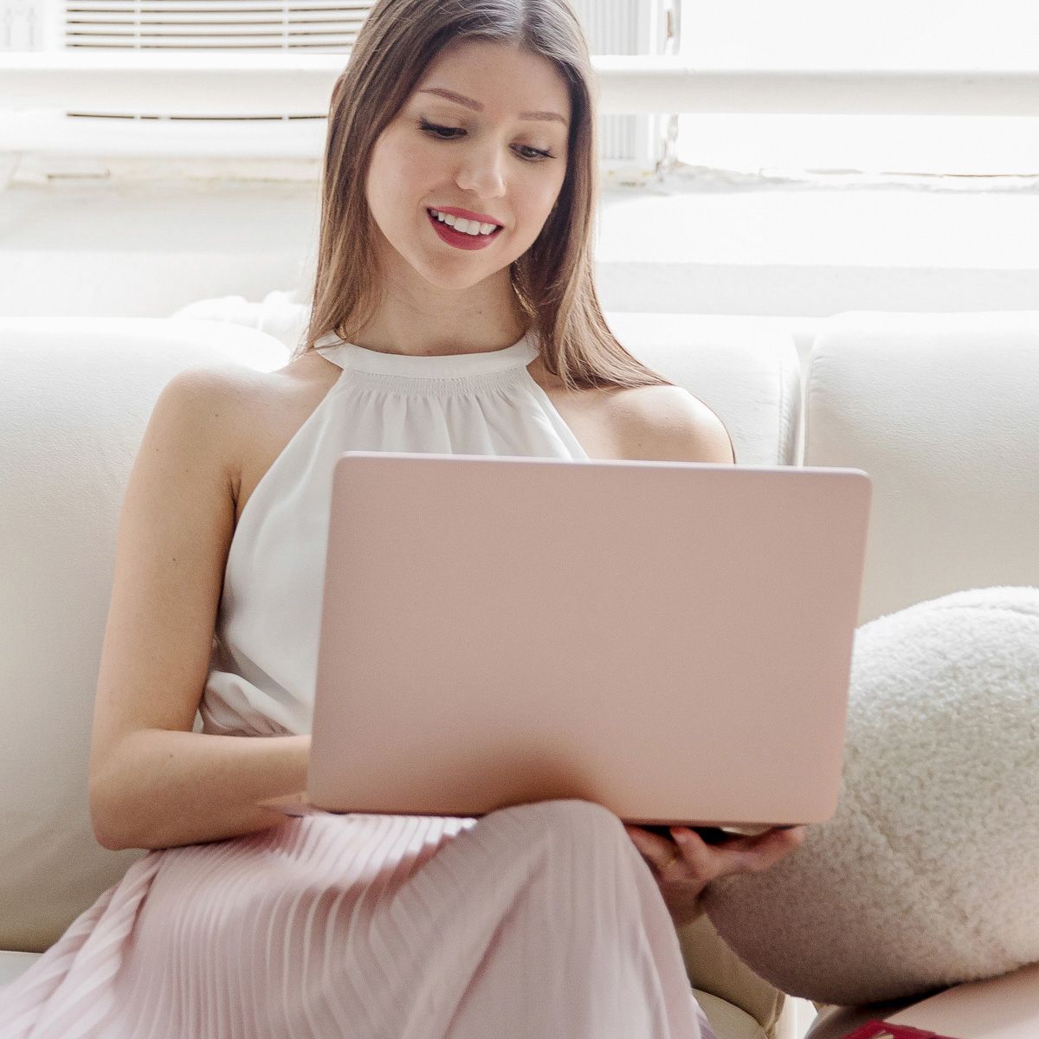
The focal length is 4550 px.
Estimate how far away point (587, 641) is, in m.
2.935
